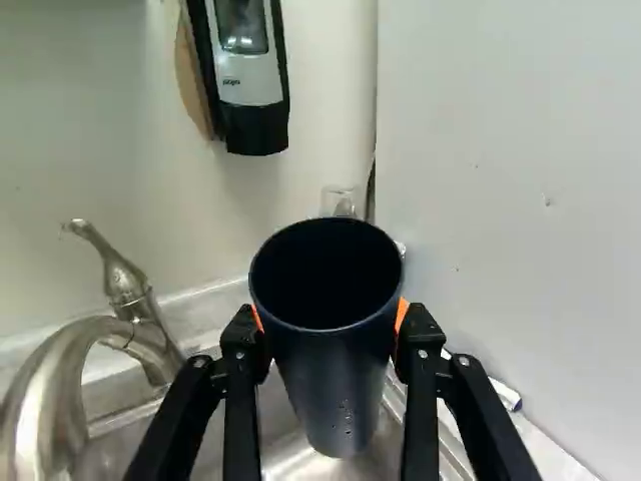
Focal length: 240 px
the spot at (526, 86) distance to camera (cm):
22.1
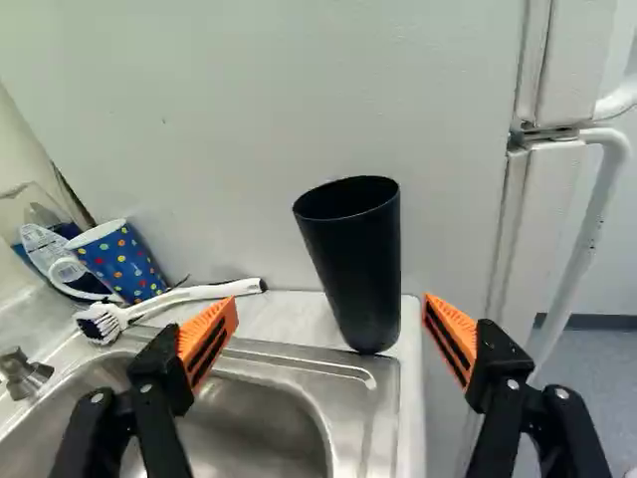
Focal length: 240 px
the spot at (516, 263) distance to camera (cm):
24.9
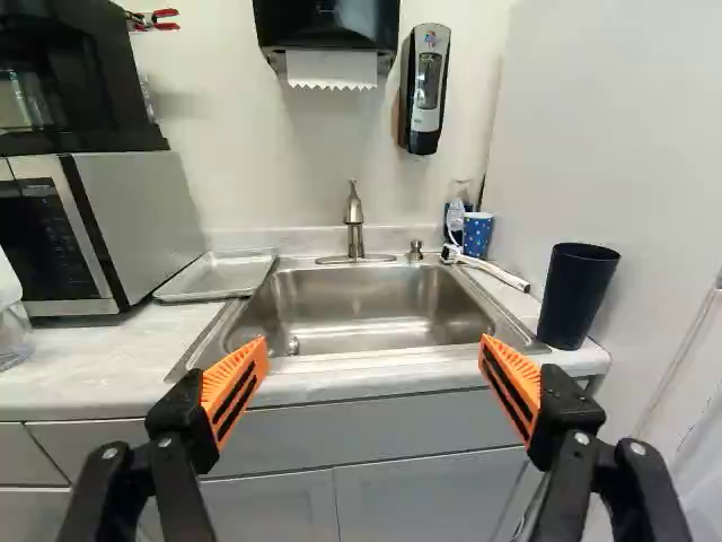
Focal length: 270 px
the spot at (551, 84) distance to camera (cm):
55.9
